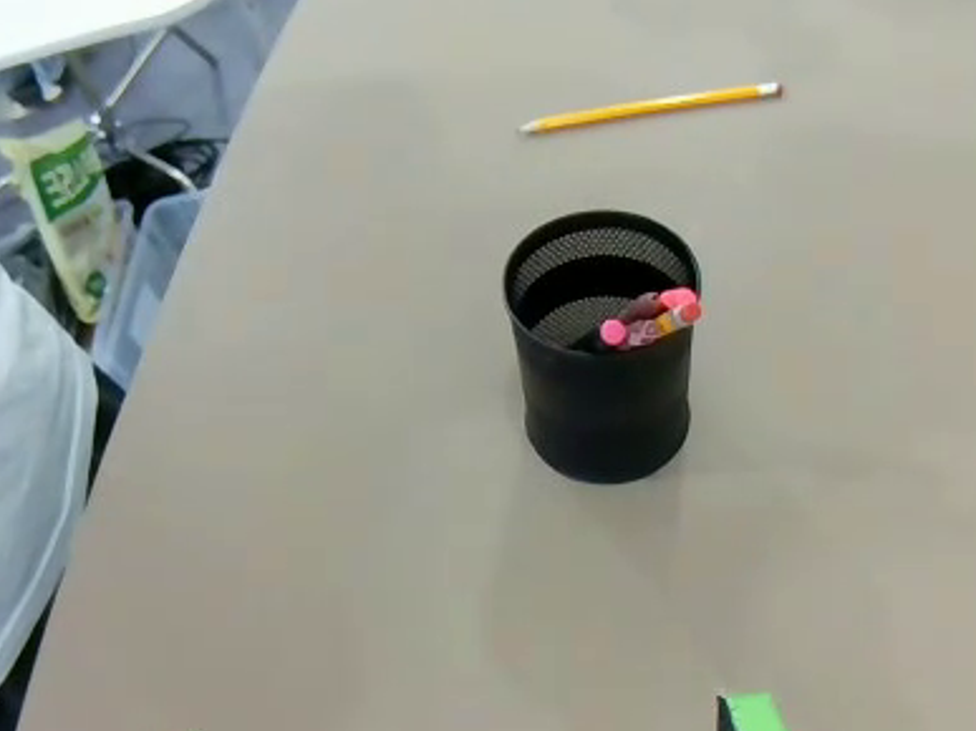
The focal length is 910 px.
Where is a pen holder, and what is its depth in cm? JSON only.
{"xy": [609, 414], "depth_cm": 38.8}
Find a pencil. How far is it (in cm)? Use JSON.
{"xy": [755, 89], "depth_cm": 55.7}
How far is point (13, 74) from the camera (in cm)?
274.4
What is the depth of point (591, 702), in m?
0.382
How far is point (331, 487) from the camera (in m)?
0.459
